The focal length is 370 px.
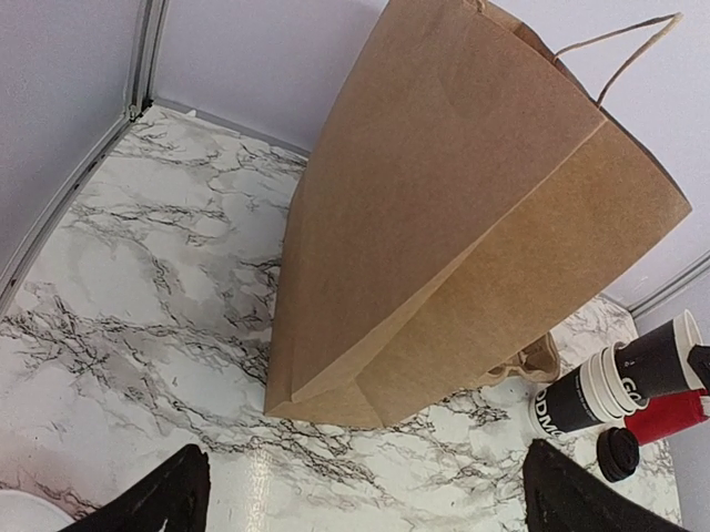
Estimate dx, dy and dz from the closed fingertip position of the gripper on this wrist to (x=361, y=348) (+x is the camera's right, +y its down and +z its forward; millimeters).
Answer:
(-1, -13, 102)

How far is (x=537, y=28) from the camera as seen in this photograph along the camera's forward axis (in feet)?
1.223

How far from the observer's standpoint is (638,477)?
1.545ft

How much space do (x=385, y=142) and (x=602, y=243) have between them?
5.07 inches

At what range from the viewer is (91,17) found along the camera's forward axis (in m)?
0.256

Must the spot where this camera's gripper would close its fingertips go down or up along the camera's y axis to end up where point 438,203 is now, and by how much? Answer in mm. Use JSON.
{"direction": "up", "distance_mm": 81}

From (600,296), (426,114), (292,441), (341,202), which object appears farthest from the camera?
(600,296)

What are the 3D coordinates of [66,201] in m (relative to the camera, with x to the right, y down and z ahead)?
(-0.360, -0.088, 0.352)

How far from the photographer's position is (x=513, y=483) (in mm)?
363

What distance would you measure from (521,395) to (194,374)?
39.7cm

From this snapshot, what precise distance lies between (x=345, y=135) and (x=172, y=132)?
0.940 ft

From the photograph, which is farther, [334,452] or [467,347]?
[334,452]

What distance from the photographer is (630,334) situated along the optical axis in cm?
73.2

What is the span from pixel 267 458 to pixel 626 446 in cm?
53.5

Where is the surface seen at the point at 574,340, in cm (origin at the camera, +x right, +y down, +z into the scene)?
(37.6, 12.0, 58.4)

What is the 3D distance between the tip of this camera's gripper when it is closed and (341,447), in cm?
24.1

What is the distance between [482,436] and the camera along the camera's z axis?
383 mm

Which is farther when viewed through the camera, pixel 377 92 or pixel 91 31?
pixel 91 31

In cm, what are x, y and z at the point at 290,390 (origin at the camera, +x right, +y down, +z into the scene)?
(-5.1, 8.4, 25.5)

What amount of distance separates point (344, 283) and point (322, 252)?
0.055 metres

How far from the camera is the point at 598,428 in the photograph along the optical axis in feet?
1.593

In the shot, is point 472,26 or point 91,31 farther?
point 91,31

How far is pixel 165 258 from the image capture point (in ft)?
1.085

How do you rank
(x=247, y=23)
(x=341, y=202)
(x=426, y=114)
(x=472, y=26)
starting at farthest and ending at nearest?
1. (x=247, y=23)
2. (x=341, y=202)
3. (x=426, y=114)
4. (x=472, y=26)

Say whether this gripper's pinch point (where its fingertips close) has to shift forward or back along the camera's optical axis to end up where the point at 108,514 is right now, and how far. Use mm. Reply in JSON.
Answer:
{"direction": "back", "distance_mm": 39}

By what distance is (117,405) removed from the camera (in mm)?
240

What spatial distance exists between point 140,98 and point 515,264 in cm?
54.2
